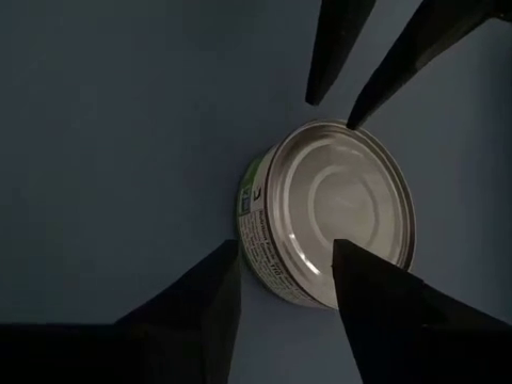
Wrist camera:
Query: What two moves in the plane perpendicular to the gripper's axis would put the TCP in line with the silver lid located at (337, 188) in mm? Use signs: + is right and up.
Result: (+26, +5)
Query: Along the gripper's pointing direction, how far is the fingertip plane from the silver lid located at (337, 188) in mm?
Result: 48
